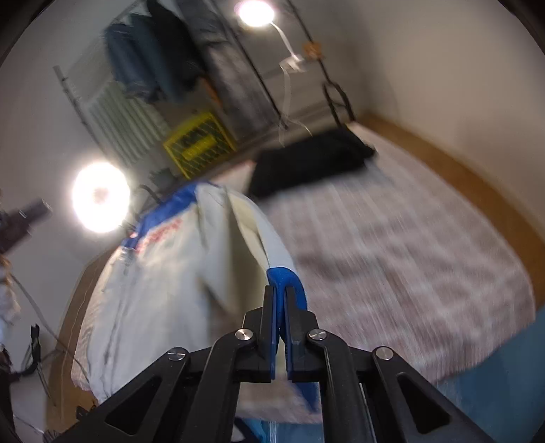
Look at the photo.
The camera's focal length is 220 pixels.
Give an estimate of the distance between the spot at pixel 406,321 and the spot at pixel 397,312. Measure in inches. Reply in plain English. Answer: The actual distance between the spot at pixel 406,321 and the spot at pixel 397,312 is close to 0.6 inches.
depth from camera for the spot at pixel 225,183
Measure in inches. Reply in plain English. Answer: Along the camera's viewing axis, the spot at pixel 225,183 is 25.4 inches out.
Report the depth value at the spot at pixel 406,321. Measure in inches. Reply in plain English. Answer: The scene depth at the spot at pixel 406,321 is 6.9 inches.
